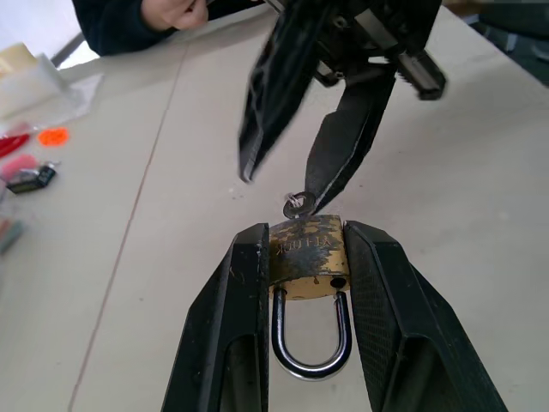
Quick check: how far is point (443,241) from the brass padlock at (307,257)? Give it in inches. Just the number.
6.2
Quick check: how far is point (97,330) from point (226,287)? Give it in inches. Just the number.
8.7
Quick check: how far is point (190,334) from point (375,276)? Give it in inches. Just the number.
1.5
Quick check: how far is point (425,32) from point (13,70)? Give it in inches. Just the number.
27.2
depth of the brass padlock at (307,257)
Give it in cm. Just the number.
8.9
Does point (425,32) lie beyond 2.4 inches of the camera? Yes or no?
yes
